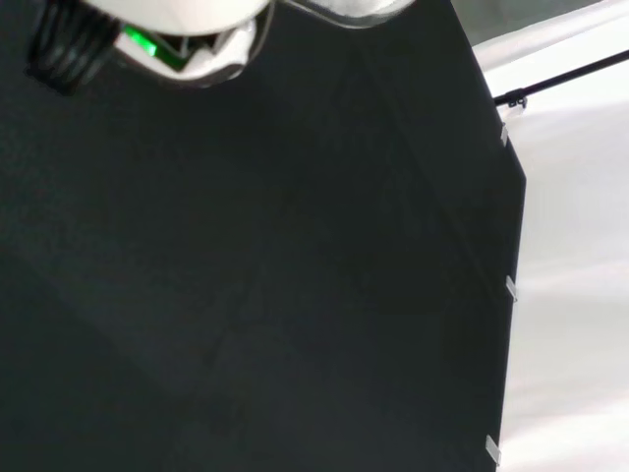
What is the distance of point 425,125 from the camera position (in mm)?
740

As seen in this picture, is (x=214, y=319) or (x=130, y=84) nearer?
(x=130, y=84)

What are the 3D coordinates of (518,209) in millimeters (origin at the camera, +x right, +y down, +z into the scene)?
(336, -45, 1008)

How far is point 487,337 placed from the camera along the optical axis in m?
0.80

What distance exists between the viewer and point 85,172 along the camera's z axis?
33.6 cm

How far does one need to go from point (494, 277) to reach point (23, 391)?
2.281 ft

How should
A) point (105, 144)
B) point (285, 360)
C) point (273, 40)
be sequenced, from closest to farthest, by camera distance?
point (105, 144) → point (285, 360) → point (273, 40)

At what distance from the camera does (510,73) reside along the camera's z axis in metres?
1.25

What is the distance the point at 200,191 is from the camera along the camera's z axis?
1.335ft

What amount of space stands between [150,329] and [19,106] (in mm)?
141

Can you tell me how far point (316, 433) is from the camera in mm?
473

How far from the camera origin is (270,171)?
47.4 centimetres

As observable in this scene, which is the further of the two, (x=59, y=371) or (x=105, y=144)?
(x=105, y=144)

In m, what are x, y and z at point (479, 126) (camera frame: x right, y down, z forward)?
(0.243, -0.167, 0.908)

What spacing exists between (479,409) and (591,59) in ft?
2.52

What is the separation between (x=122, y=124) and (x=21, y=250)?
3.99 inches

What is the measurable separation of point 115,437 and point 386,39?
524 millimetres

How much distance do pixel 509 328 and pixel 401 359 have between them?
0.33m

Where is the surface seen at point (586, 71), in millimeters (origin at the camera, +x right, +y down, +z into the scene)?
(515, -318, 1161)

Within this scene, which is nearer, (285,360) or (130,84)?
(130,84)

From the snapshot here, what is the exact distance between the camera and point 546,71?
121.7 centimetres

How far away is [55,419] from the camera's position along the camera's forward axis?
30.2 cm

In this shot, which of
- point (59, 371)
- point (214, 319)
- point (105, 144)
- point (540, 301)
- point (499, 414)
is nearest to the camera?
point (59, 371)
